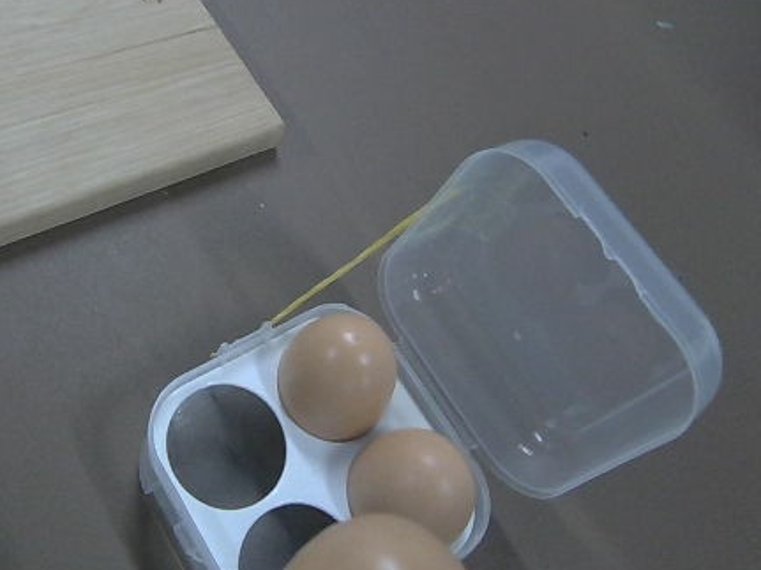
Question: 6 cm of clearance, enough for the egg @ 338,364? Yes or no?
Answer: Yes.

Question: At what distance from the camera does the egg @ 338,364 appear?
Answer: Approximately 28.0 cm.

